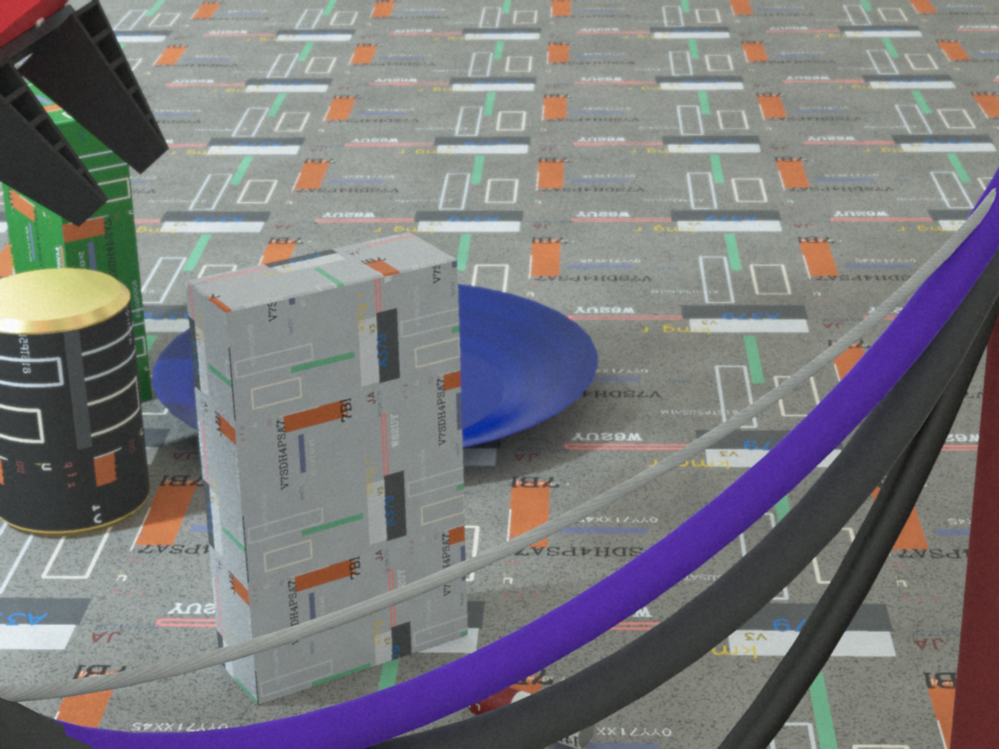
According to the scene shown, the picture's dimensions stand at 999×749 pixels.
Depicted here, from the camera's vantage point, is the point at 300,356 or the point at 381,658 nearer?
the point at 300,356

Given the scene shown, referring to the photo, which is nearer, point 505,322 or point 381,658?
point 381,658

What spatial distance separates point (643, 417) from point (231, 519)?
323 mm

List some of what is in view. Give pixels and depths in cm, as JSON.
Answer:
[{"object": "box", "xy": [330, 454], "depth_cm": 74.7}]

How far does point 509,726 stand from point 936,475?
1.867ft

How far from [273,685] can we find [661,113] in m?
0.860

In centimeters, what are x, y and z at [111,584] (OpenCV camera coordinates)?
(-17.4, 9.4, 86.1)

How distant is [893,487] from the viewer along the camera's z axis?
0.480 metres

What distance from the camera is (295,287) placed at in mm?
721

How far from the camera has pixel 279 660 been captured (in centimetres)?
76.7

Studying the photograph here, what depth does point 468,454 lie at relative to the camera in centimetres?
97.5

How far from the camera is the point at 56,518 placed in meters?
0.895

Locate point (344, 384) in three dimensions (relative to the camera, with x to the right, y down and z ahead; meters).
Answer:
(-0.060, 0.004, 0.739)

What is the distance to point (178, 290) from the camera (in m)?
1.193

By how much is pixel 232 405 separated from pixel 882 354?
12.64 inches

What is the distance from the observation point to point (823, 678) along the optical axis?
0.781 m

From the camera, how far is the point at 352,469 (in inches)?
29.70

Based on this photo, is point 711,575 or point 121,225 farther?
point 121,225
